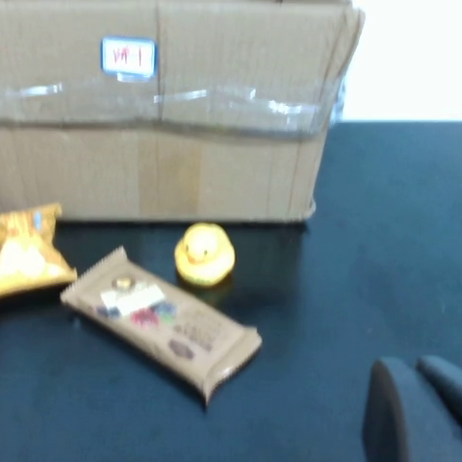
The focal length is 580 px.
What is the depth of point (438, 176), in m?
0.58
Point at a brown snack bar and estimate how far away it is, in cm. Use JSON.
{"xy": [159, 318], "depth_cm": 40.8}
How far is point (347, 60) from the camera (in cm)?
40.2
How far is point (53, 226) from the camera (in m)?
0.48
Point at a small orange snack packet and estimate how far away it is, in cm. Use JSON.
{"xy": [29, 264], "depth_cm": 44.3}
